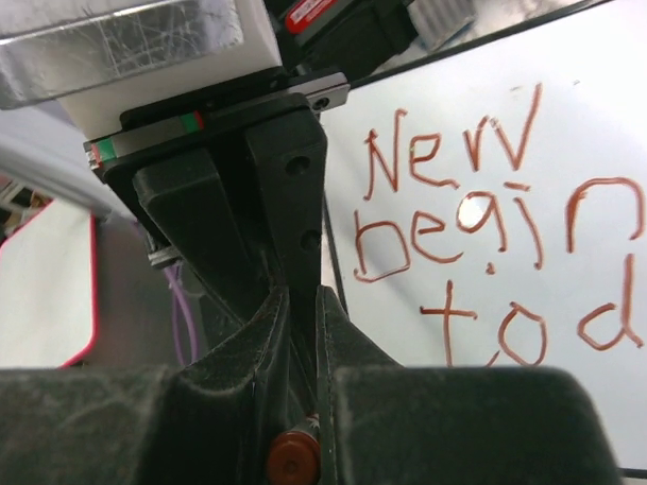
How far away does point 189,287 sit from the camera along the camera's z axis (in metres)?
0.590

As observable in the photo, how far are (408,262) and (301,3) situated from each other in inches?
12.34

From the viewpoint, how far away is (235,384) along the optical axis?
68mm

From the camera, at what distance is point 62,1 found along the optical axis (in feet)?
0.196

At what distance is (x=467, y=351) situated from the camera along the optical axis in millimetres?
301

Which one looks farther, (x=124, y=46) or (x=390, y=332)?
(x=390, y=332)

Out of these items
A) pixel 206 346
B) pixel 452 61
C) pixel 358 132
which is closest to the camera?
pixel 452 61

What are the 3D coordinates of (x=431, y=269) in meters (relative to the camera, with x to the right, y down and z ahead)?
(0.079, 0.019, 0.306)

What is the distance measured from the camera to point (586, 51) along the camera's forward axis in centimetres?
25.1

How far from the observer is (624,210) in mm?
251

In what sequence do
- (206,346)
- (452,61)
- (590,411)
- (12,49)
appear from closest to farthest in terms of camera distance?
(590,411) < (12,49) < (452,61) < (206,346)

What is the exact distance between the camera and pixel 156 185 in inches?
4.26

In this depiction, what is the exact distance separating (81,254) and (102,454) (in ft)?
2.718

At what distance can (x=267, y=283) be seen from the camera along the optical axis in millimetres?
151

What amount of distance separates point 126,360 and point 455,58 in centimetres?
57.0

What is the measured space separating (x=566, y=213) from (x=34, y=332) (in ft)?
2.731

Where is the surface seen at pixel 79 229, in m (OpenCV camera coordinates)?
(-0.462, -0.024, 0.782)

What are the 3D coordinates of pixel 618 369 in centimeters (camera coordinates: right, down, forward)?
(18.6, 8.0, 26.0)

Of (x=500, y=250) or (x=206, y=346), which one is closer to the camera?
(x=500, y=250)

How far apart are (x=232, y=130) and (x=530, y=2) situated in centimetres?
50.8

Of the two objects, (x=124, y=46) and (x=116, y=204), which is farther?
(x=116, y=204)

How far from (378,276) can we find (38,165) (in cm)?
58.6

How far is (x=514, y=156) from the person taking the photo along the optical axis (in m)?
0.274
